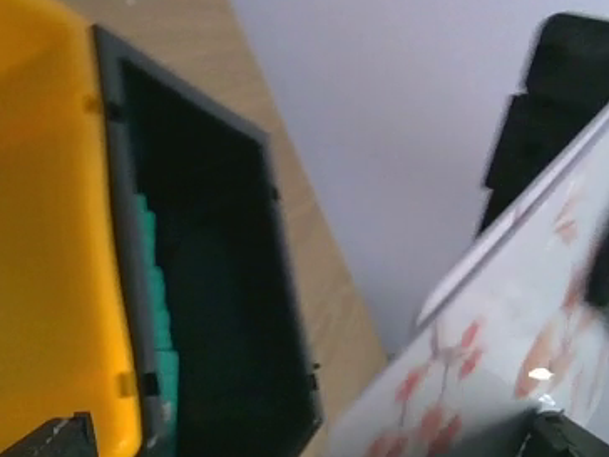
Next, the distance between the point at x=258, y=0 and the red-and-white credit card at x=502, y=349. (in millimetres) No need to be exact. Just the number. 553
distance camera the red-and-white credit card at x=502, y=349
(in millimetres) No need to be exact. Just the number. 85
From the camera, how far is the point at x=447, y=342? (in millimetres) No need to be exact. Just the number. 80
